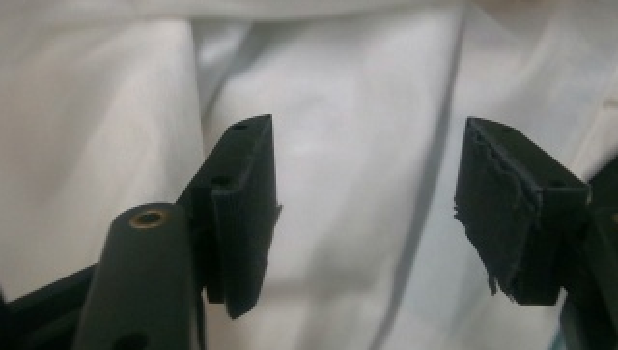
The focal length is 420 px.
In camera coordinates, the surface at 120,113 has a depth of 18.0 cm.
From the surface at 282,72 to the surface at 80,196 it is 10.7 cm.
Measured from the camera, the surface at 292,12 is 20.4 cm away.
The camera's distance to the surface at 80,196 comes out to 17.0 cm.
